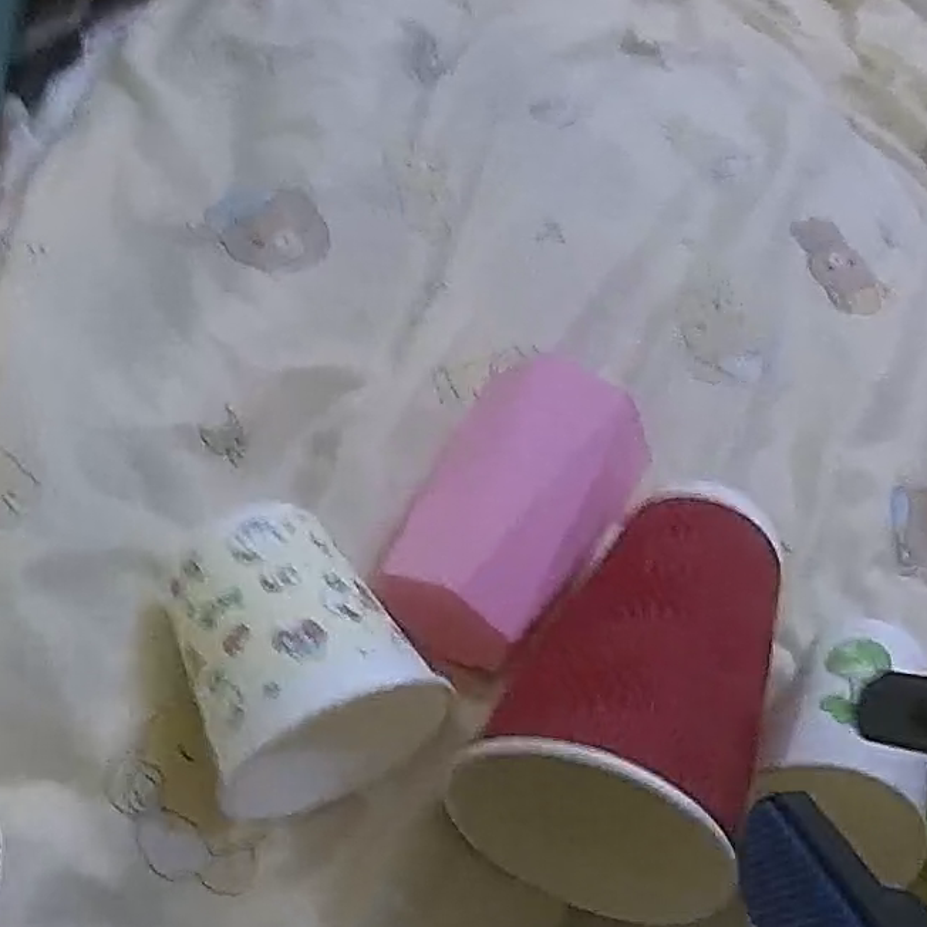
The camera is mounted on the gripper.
Query: If a sideways scanning beam hits the large red ribbed cup located at (609, 775) after the white cup located at (316, 693), is it travelling toward the right or left?
Result: right
Query: Which side of the white cup located at (316, 693) would I tap, left or right as seen in the image, to move it closer to the large red ribbed cup located at (609, 775)?
Result: left
